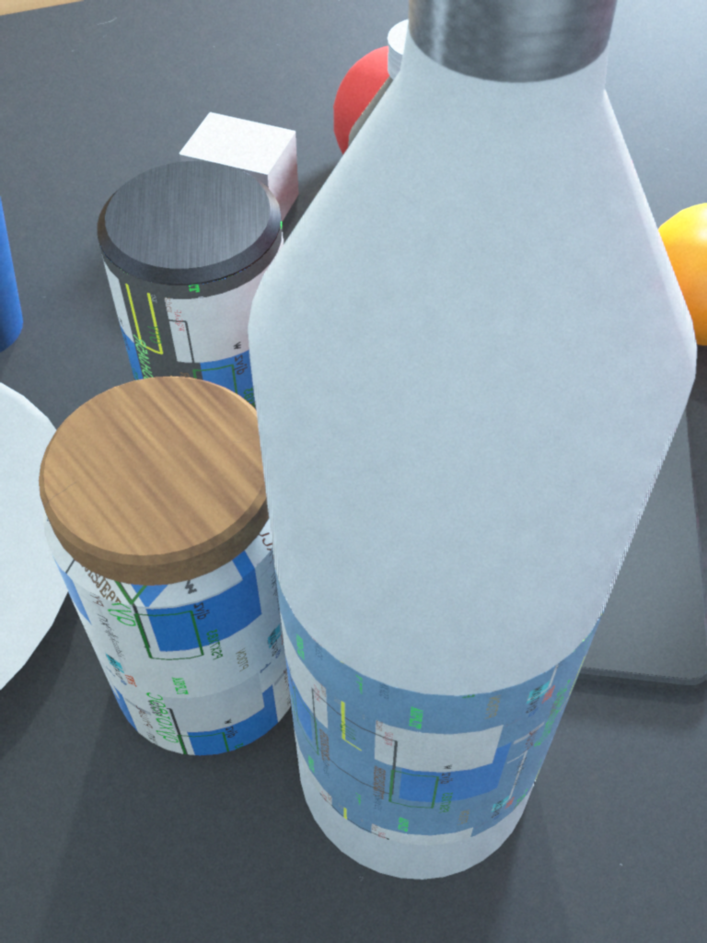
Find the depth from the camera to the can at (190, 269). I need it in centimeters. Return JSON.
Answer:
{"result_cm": 39.2}
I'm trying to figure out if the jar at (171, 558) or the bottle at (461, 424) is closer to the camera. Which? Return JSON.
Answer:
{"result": "bottle"}
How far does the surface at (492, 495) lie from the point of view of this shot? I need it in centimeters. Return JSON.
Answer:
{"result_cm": 17.6}
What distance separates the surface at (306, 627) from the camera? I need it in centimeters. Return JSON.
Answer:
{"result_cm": 24.9}
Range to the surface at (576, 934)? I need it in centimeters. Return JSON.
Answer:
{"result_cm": 35.3}
